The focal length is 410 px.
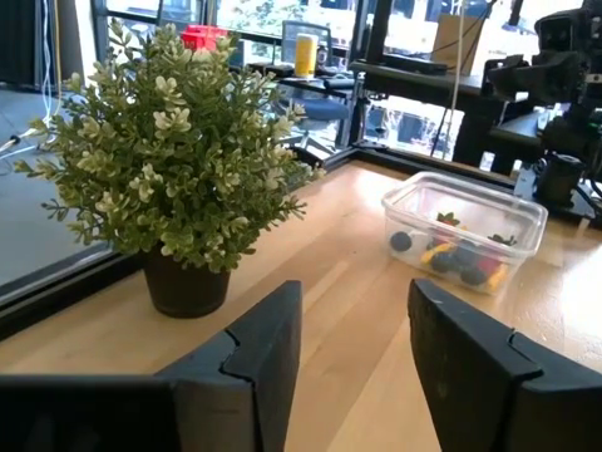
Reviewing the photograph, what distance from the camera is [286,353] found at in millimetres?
82

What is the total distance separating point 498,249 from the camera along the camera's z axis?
393 millimetres

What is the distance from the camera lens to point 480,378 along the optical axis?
6.5 cm

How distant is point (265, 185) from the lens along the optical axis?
0.272 m

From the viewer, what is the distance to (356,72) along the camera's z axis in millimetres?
1169

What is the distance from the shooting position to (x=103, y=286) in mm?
368

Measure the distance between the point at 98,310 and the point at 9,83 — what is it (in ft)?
14.874

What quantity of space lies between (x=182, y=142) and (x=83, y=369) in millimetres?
171

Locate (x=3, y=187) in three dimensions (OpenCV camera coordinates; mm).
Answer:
(-1881, -241, 2636)

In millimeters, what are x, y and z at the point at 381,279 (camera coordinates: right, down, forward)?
(86, 56, 423)

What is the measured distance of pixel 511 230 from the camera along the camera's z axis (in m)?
0.525

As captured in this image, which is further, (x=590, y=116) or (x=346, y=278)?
(x=590, y=116)

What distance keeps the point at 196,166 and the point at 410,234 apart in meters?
0.276

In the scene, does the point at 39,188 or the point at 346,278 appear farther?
the point at 39,188

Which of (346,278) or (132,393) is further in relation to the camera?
(346,278)

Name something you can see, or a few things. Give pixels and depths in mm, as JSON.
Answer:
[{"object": "tupperware", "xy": [464, 232], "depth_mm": 410}]

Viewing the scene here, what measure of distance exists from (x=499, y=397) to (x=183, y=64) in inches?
9.38

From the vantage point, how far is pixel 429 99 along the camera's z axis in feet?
3.496
